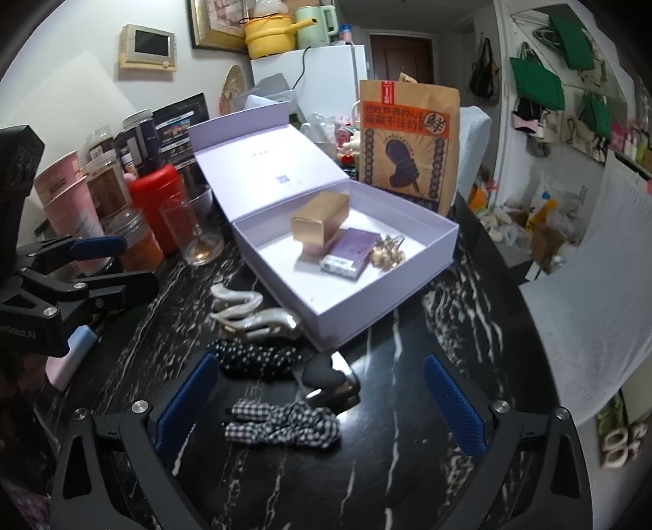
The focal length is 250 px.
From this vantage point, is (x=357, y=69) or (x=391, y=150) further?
(x=357, y=69)

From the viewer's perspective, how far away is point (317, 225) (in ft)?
0.979

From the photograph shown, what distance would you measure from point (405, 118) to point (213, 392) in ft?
1.379

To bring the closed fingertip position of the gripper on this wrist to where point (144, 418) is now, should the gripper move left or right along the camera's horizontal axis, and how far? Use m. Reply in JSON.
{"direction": "left", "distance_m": 0.059}

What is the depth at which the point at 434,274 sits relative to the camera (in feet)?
0.960

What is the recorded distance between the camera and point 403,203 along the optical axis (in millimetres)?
343

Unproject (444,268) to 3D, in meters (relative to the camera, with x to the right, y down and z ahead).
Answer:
(0.163, -0.014, 0.304)

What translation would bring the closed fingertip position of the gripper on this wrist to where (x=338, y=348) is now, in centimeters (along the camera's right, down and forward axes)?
(1.6, 3.2, 10.9)

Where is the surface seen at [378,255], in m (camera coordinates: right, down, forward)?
(0.072, -0.028, 0.309)

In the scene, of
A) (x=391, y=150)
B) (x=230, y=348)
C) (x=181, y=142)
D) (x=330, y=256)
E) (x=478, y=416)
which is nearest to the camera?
(x=478, y=416)

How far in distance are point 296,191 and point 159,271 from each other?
0.269 m

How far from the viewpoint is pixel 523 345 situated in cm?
20.2

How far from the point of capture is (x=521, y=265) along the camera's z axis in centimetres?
111.4

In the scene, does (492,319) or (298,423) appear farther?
(492,319)

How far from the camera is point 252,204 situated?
1.171 ft

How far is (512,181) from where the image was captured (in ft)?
4.811

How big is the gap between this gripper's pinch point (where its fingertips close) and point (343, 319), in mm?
91

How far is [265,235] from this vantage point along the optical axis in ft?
1.242

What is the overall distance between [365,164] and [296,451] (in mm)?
403

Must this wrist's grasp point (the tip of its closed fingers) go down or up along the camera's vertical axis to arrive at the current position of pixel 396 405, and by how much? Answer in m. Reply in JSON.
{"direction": "down", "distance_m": 0.071}

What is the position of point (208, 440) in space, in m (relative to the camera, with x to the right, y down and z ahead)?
(-0.100, 0.143, 0.172)

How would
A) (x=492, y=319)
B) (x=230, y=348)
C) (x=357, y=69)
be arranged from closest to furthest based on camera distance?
(x=230, y=348), (x=492, y=319), (x=357, y=69)

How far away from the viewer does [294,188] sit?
0.383 m

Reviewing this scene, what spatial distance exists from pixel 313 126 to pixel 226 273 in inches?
16.33

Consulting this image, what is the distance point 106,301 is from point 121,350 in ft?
0.825

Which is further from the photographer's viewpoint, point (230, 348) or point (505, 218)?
point (505, 218)

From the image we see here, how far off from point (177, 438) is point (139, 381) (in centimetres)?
23.0
